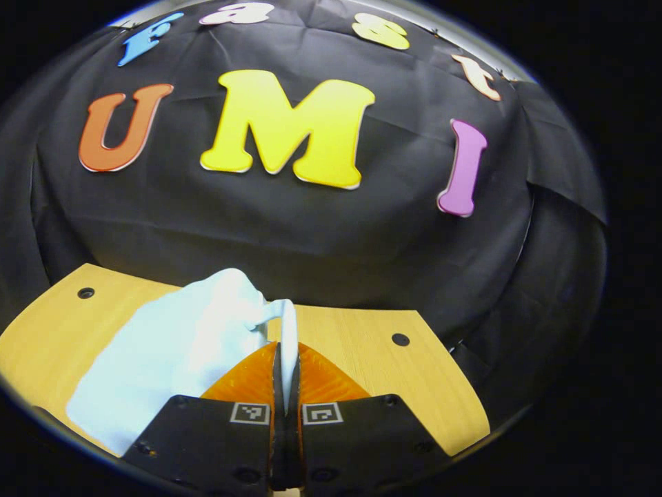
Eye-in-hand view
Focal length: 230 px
<question>What's the as-the-crow-flies distance from the table at (374,359) to the point at (356,252), in cm? Roughly is fine. Tell me briefly.</question>
<answer>My estimate is 29 cm.</answer>
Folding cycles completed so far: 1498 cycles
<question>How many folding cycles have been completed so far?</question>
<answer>A total of 1498 folding cycles have been completed so far.</answer>
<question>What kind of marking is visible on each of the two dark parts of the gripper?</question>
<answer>Each dark part bears a small square black-and-white marker resembling a fiducial tag.</answer>
<question>Depth estimate for the point at (201,249), please. (Unit: cm) Roughly is fine. Tell me briefly.</question>
<answer>It's roughly 44 cm from the lens.</answer>
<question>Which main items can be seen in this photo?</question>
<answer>Colourful letters, dark backdrop, pale blue cloth, table, gripper</answer>
<question>How far does the point at (351,137) sit from the point at (434,155), in cm? Roughly is fine. Tell me briefly.</question>
<answer>About 22 cm.</answer>
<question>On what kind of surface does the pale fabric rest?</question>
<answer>It rests on a light brown table with a wood-like finish.</answer>
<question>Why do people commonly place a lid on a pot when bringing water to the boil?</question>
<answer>A lid retains heat and steam, which helps the water boil more quickly.</answer>
